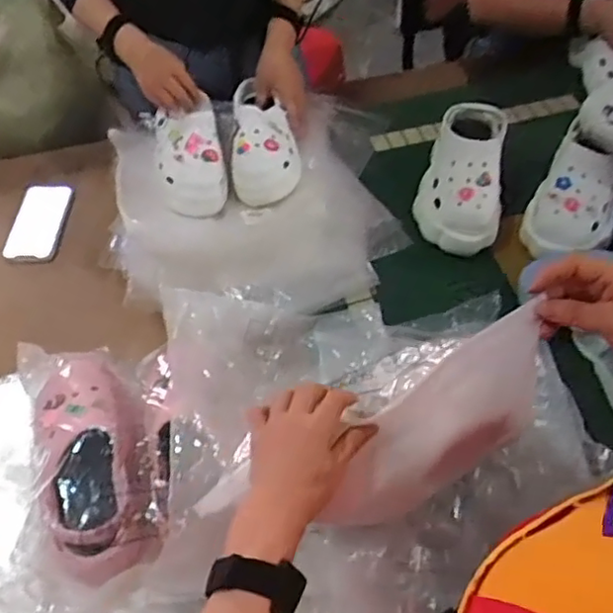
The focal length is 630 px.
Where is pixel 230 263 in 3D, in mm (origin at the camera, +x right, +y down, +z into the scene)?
(-111, -63, 920)

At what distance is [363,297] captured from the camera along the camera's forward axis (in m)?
0.945

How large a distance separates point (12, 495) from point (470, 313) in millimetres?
636

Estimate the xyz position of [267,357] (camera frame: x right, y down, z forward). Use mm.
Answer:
(-55, 71, 878)

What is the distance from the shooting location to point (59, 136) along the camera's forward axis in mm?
1244

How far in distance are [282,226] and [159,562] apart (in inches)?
20.05

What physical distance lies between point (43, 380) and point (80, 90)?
70.1 cm

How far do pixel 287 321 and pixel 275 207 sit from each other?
0.217 meters

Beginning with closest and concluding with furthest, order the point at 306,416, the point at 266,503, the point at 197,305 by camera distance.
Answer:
the point at 266,503
the point at 306,416
the point at 197,305

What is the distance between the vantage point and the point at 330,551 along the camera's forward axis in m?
0.713

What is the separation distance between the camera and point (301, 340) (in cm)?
90.0

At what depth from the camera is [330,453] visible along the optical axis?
47.0 centimetres

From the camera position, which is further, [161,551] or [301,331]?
[301,331]

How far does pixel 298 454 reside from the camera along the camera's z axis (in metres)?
0.463

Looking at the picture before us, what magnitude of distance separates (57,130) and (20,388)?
2.056ft

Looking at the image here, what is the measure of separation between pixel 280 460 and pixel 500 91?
1.229 m

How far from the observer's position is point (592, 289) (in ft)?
1.531

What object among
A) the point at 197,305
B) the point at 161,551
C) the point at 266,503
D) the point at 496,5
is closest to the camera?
the point at 266,503

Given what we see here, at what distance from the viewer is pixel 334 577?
69.7 centimetres

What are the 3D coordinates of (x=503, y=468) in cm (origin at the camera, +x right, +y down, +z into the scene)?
(24.3, 19.9, 77.3)

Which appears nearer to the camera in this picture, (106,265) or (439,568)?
(439,568)

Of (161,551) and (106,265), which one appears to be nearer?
(161,551)

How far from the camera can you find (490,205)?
955 mm
